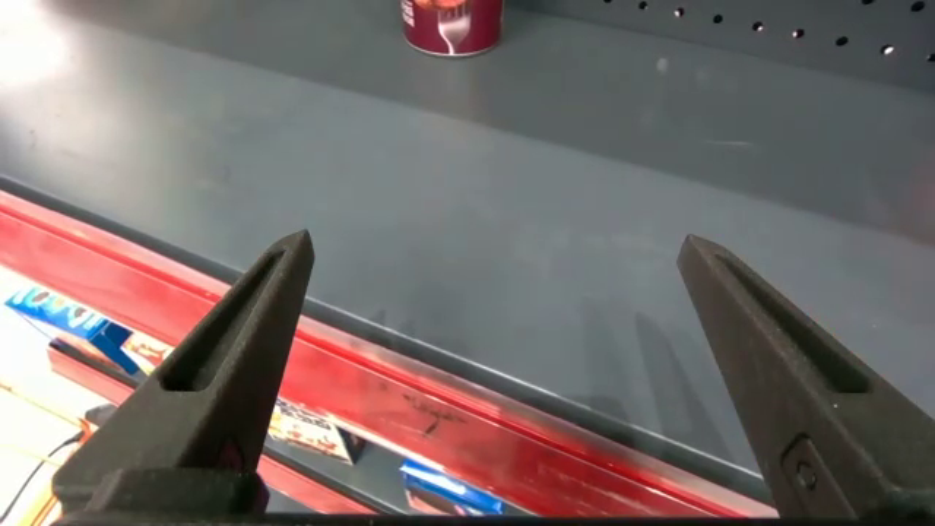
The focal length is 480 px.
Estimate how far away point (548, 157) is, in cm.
26.2
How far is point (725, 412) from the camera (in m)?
0.171
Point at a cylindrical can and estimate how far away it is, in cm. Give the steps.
Position in the image: (449, 27)
Edge pixels: (405, 28), (500, 28)
Apparent size = 500 - 405 = 95 px
True size ≈ 6.6 cm
Distance from the camera = focal length × true size / apparent size = 480 × 6.6 / 95 = 33.3 cm
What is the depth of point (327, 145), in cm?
26.6
